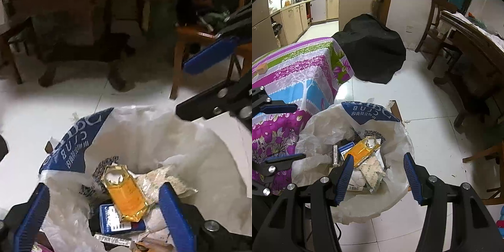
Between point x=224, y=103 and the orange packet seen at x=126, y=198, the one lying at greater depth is the orange packet seen at x=126, y=198.
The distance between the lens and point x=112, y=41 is 1209 millimeters.
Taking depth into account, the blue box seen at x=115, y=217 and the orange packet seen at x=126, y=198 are 41 millimeters apart.
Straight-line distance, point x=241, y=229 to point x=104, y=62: 1005 millimeters.
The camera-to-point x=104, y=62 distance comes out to 1029 millimeters.
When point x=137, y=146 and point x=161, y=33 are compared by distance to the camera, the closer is point x=137, y=146.
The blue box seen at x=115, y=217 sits 286 millimeters from the camera.
